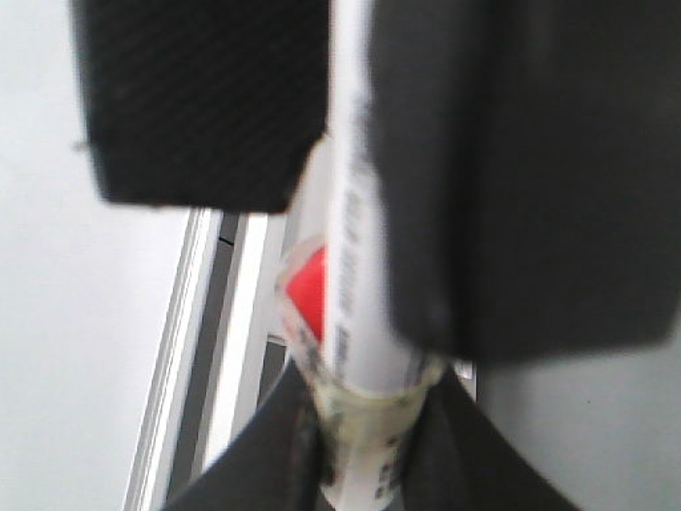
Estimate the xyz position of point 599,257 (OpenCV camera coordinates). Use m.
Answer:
(0.026, 0.000, 0.065)

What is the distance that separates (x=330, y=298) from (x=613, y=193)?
0.108 feet

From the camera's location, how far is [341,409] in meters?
0.09

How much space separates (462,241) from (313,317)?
0.03 meters

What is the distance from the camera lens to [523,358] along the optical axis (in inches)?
2.86

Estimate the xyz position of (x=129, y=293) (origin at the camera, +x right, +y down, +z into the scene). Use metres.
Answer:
(-0.093, 0.016, 0.297)

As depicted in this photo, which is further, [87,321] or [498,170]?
[87,321]

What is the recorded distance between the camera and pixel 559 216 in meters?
0.06

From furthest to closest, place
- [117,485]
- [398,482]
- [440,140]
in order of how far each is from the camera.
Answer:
1. [117,485]
2. [398,482]
3. [440,140]

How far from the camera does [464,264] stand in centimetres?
6.4

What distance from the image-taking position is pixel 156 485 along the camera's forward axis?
0.28m

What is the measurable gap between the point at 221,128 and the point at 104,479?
243 mm

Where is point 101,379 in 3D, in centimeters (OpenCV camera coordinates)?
(-9.9, 5.1, 28.3)

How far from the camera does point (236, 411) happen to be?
32.6cm

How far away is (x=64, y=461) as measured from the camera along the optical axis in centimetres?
27.0

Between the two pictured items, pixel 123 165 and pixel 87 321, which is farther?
pixel 87 321

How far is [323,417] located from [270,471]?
0.052 feet

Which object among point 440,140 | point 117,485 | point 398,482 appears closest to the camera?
point 440,140

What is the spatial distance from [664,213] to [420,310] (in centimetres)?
2.6

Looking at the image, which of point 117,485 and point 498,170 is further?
point 117,485

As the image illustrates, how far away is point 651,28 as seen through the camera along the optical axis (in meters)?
0.05

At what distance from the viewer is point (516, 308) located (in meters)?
0.07
